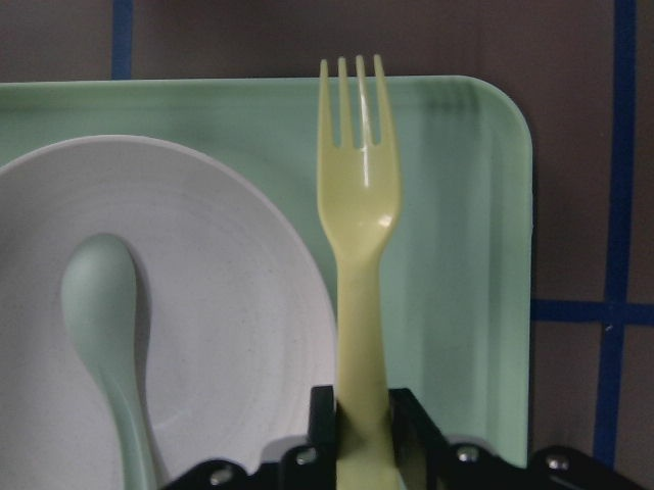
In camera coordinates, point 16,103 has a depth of 0.231 m.
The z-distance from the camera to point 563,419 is 0.213 m.
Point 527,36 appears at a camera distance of 0.216 m.
